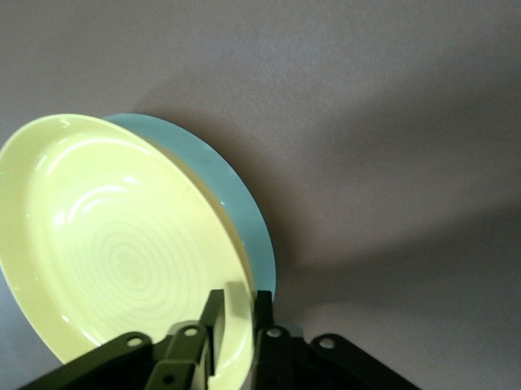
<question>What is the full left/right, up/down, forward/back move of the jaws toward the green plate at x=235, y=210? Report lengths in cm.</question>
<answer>Shift 0.4 cm to the left, 5.1 cm up and 1.4 cm forward.</answer>
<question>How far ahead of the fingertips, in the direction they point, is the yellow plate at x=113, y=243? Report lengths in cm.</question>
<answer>4.0 cm from the fingertips.</answer>
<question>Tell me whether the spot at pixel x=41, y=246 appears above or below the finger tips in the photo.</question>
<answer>The spot at pixel x=41, y=246 appears above the finger tips in the photo.</answer>
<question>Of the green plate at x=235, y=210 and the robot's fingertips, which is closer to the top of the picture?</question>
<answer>The green plate at x=235, y=210 is nearer the top of the picture than the robot's fingertips.</answer>
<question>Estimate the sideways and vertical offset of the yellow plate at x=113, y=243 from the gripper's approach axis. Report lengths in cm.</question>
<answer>The sideways and vertical offset from the gripper's axis to the yellow plate at x=113, y=243 is 8.4 cm to the left and 2.5 cm up.</answer>
